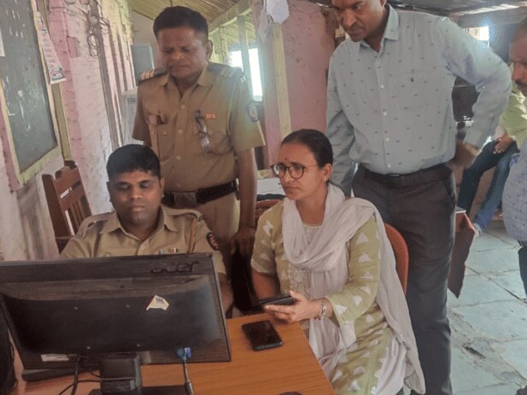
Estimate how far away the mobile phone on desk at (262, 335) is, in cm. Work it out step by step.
Edge pixels: (246, 339), (277, 332)
Actual span: about 8.7 cm
Span in pixels = sqrt((277 - 246)^2 + (339 - 332)^2) = 32 px
Focal length: about 550 px
Distance from the camera = focal length * actual span / span in pixels = 550 * 8.7 / 32 = 149.5 cm
